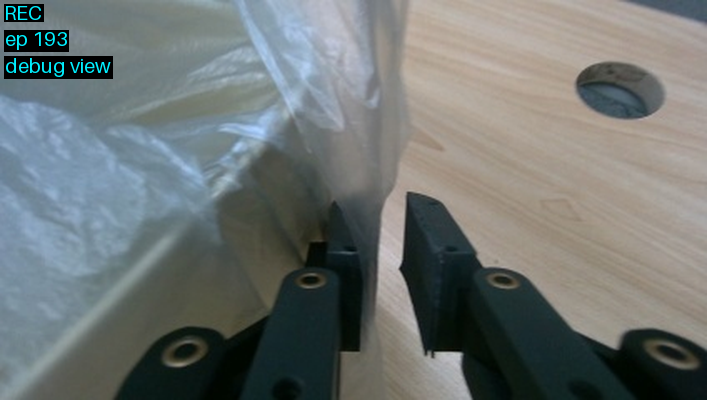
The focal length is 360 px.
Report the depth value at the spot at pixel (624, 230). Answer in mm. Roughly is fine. 186 mm
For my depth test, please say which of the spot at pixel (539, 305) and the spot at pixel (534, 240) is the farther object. The spot at pixel (534, 240)
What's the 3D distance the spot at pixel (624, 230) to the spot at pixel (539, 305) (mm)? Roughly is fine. 164 mm
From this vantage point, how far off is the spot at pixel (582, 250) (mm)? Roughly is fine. 183 mm
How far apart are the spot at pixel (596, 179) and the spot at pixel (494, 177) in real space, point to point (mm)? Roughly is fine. 55 mm
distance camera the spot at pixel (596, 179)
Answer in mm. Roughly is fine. 201 mm
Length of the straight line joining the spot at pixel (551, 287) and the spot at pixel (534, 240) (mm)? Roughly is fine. 25 mm
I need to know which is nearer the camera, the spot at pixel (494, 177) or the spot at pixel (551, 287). The spot at pixel (551, 287)
